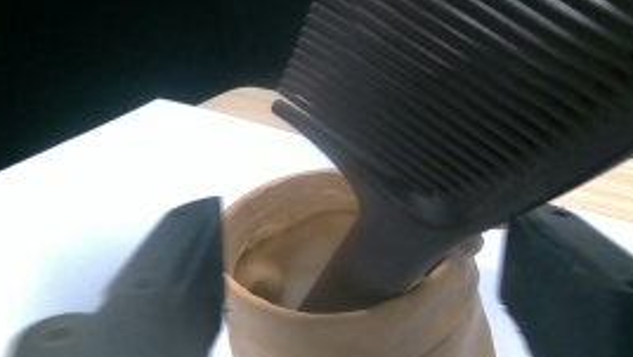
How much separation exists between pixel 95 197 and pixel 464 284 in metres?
0.30

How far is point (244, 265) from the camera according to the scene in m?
0.17

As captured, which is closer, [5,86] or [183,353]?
[183,353]

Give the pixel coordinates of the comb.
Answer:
(553, 50)

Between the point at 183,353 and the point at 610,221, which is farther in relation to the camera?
the point at 610,221

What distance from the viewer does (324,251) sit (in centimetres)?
18.1

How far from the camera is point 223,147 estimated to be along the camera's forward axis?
395mm

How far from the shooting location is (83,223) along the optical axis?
326 mm

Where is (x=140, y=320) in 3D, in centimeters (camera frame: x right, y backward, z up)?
(-2.5, -7.1, -2.0)

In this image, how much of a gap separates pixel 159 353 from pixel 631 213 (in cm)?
27.8

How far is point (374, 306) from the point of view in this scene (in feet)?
0.40

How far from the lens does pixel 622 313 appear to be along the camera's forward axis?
0.07 m

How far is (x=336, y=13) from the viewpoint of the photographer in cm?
8.6

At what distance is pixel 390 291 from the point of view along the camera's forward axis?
0.12m

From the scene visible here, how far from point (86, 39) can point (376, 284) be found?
1162mm

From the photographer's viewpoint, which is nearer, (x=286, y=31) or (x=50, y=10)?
(x=50, y=10)

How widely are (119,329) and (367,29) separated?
0.06 meters

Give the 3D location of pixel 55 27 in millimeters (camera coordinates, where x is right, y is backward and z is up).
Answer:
(-536, -1063, 310)
